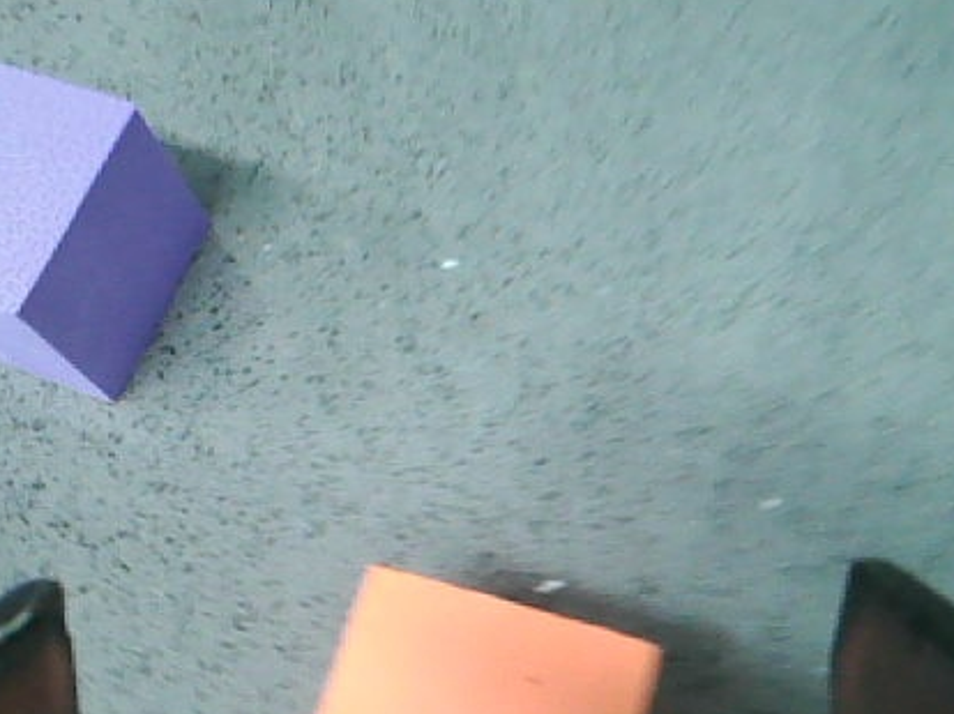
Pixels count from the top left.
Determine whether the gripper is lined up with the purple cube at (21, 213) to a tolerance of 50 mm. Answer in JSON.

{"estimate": false}

